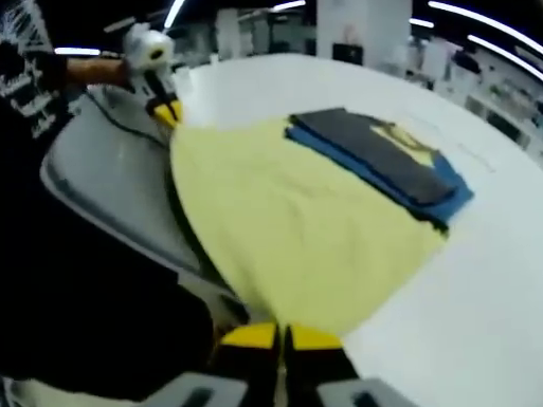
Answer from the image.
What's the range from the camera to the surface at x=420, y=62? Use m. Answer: Depth: 1.763 m.
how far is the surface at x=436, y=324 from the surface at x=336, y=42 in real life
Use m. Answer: Straight line: 3.126 m.
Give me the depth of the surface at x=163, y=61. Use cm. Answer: About 27.4 cm from the camera.
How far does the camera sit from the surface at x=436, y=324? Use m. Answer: It's about 0.132 m away.
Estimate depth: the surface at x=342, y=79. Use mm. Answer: 728 mm, roughly.
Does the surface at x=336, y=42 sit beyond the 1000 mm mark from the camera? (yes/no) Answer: Yes
